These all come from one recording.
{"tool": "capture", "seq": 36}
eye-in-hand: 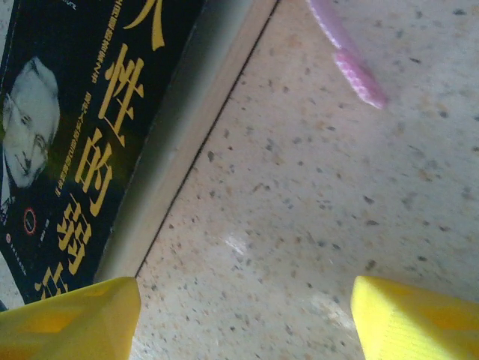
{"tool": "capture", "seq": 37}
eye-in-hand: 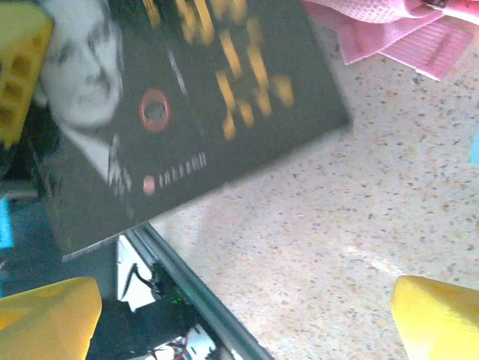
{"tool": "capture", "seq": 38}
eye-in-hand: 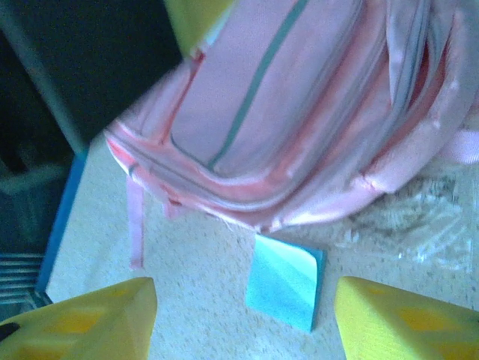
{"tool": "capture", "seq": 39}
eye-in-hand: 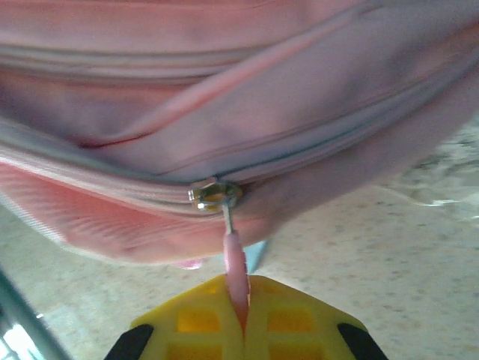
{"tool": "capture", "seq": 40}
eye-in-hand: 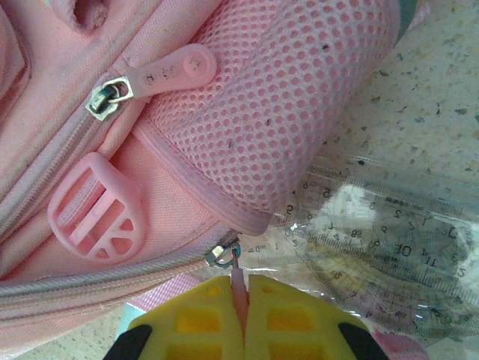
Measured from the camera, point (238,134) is 8.9 cm away.
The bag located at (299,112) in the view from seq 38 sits 24.4 cm from the camera.
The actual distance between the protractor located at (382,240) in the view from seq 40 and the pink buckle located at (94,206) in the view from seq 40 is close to 11.7 cm.
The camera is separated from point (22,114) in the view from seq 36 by 16.7 cm.
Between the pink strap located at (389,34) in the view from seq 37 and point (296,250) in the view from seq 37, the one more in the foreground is the pink strap located at (389,34) in the view from seq 37.
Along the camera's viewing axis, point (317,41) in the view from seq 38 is 25.0 cm out.
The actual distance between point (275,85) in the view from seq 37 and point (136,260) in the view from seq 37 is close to 57.8 cm.
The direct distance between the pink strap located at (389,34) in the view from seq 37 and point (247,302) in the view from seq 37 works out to 28.4 cm.
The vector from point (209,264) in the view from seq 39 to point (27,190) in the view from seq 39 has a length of 13.5 cm.
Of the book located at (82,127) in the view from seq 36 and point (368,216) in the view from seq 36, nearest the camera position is point (368,216) in the view from seq 36.
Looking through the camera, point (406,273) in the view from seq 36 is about 9.2 cm away.
